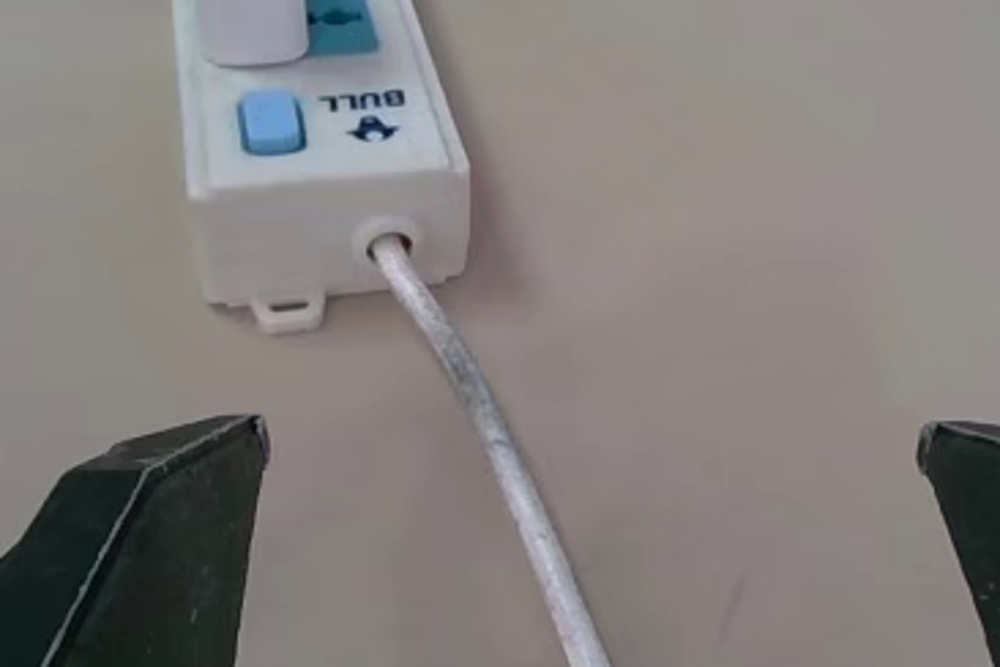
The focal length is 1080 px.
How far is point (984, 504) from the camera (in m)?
0.093
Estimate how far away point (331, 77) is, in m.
0.240
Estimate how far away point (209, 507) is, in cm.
8.6
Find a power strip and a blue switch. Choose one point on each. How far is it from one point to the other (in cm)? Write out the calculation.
Power strip: pixel (321, 154), depth ≈ 22.2 cm
Blue switch: pixel (271, 129), depth ≈ 21.9 cm
Difference in the image plane ≈ 1.1 cm
Depth difference = 22.2 − 21.9 = 0.3 cm
Straight-line distance = √(difference in the image plane² + depth difference²) = √(1.1² + 0.3²) = 1.1 cm
